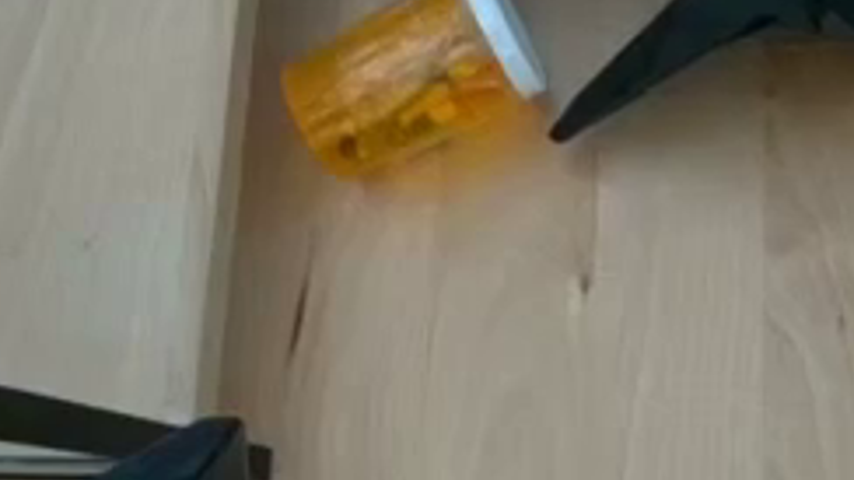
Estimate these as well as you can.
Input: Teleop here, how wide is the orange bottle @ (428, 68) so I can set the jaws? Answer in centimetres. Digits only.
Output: 4.0
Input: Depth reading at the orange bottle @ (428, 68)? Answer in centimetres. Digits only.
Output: 31.3
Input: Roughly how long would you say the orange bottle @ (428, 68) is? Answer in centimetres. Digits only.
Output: 6.8
